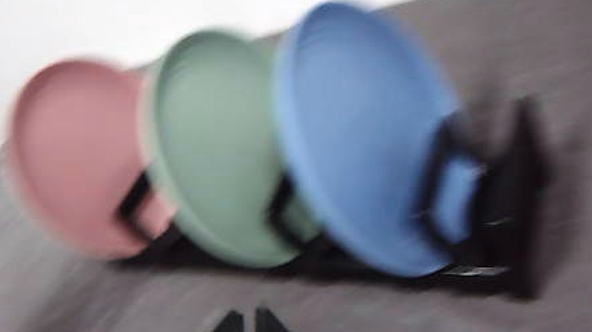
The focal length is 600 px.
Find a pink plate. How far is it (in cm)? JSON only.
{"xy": [76, 160], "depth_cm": 58.3}
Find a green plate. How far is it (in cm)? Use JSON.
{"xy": [206, 118], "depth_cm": 47.8}
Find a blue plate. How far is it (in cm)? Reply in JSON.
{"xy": [362, 98], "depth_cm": 44.5}
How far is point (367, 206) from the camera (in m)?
0.42
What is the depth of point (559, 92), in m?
0.52
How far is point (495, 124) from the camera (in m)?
0.53
